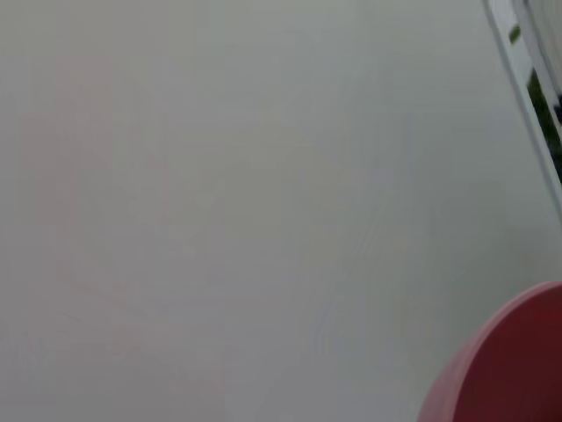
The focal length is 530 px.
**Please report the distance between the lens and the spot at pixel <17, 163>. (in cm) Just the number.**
37.2

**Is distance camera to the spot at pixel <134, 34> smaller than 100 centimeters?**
Yes

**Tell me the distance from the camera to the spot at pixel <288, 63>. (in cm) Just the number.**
60.2

